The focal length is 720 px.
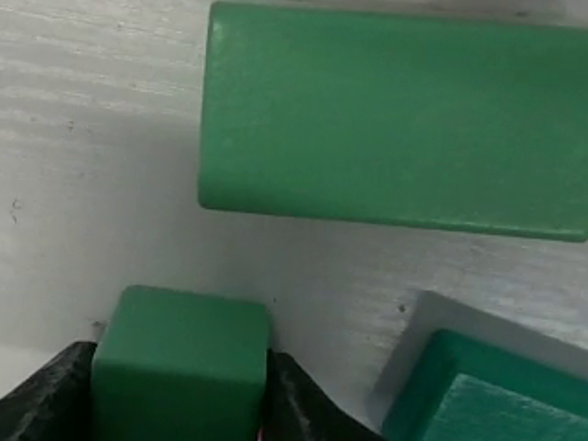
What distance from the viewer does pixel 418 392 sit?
0.14 m

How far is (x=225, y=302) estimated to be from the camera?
0.14 meters

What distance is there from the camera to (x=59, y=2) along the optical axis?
0.13 m

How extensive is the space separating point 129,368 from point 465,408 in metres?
0.06

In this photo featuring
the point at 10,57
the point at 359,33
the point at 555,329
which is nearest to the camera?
the point at 359,33

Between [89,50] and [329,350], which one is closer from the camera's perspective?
[89,50]

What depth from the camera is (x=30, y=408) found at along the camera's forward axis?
100 mm

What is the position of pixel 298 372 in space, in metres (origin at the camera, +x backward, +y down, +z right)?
(-0.126, 0.027, 0.001)

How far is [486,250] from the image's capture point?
0.14 metres

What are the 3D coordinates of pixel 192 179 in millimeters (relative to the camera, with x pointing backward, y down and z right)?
(-137, -8, -19)

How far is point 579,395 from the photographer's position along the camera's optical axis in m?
0.14

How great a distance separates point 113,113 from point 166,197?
1.9cm

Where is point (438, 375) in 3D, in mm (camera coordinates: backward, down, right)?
(-140, 30, 27)

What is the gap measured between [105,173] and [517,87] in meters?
0.07

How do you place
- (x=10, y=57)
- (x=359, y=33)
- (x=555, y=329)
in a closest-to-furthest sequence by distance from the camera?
(x=359, y=33) < (x=10, y=57) < (x=555, y=329)

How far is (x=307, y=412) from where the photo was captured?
0.10 meters

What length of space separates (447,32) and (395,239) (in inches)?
1.97

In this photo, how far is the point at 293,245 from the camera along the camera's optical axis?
0.465 ft

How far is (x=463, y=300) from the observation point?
147mm

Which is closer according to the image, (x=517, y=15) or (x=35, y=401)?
(x=35, y=401)

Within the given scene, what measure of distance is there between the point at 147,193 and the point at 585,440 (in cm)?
9.5

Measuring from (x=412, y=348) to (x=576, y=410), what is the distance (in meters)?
0.03
